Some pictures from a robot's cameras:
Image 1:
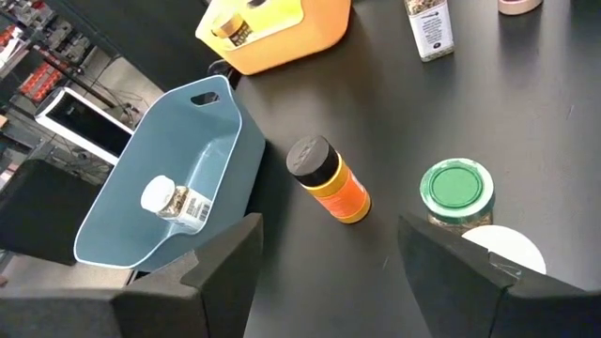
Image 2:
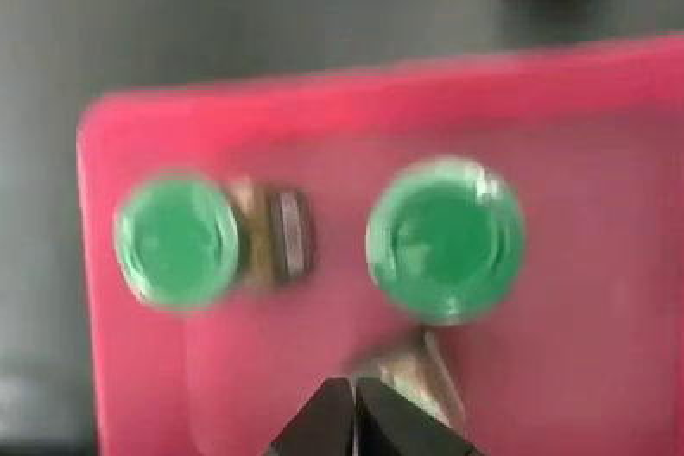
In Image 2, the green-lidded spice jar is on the left.
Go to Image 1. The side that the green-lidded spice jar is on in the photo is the right.
